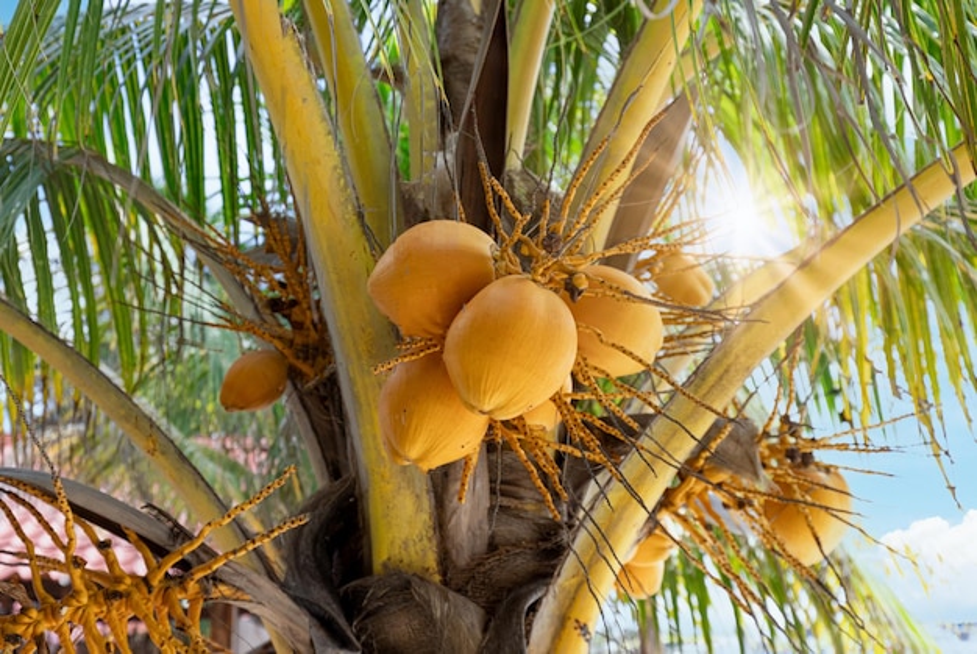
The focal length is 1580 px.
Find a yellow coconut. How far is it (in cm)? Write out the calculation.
Pixel: (511, 347)
Opposite edges: (476, 409), (543, 287)
Apparent size = √((543 - 476)² + (409 - 287)²) = 139 px
Actual size ≈ 19.2 cm
Depth = focal length · actual size / apparent size = 1580 · 19.2 / 139 = 218.2 cm
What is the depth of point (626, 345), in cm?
237.3
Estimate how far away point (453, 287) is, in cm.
229.1
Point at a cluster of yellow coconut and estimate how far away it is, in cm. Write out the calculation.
Pixel: (495, 339)
Opposite edges: (395, 367), (657, 311)
Apparent size = √((657 - 395)² + (367 - 311)²) = 268 px
Actual size ≈ 39.0 cm
Depth = focal length · actual size / apparent size = 1580 · 39.0 / 268 = 229.9 cm
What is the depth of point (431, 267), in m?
2.277
